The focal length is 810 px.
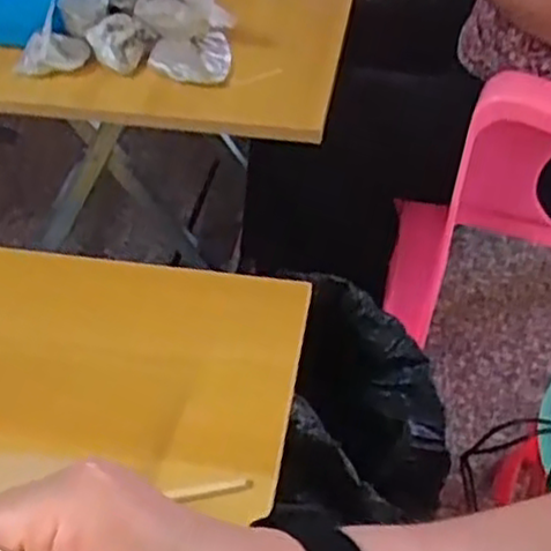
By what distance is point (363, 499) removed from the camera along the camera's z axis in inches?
29.47

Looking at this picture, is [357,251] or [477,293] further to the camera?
[477,293]

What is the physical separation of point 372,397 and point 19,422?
0.463 meters

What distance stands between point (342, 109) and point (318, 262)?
235 mm

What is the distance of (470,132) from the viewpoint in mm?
757

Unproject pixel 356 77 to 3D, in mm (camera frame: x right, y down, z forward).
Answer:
(84, -204, 843)

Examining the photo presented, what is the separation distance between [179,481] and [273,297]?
0.494 ft

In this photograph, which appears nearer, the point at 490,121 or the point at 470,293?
the point at 490,121

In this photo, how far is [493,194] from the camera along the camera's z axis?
0.839 meters

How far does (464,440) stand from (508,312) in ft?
0.716

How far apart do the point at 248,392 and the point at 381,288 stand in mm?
547

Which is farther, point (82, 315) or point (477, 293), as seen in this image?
point (477, 293)

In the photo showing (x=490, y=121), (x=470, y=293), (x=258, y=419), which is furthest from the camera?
(x=470, y=293)

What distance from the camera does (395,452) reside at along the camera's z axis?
0.837 m

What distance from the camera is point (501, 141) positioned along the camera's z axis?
763mm

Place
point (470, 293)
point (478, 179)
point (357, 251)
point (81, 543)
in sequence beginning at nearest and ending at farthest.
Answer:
1. point (81, 543)
2. point (478, 179)
3. point (357, 251)
4. point (470, 293)

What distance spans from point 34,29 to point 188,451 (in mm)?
468

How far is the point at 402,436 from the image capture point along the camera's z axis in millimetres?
841

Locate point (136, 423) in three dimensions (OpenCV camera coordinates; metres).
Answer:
(-0.086, 0.092, 0.506)

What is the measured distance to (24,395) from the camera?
51.6 centimetres

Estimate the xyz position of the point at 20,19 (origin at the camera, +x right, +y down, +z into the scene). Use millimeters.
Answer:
(-242, -243, 768)

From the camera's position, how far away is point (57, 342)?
54.3cm

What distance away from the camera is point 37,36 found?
30.14 inches
